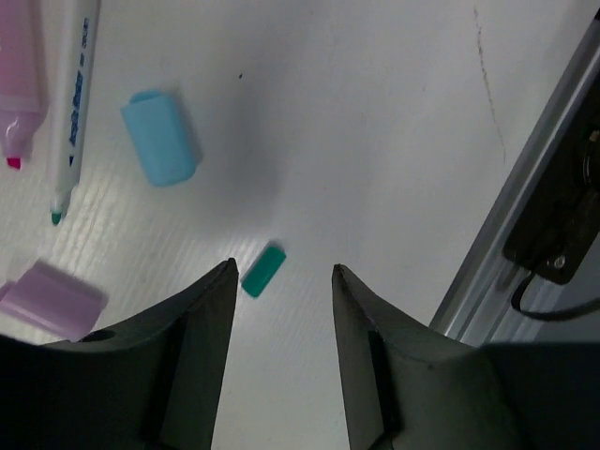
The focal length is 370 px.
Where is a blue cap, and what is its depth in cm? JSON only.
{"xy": [151, 114], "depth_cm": 16.4}
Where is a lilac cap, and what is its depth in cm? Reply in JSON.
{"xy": [54, 302], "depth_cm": 17.4}
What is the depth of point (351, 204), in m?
0.223
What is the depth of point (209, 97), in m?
0.184
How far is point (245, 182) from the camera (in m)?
0.200
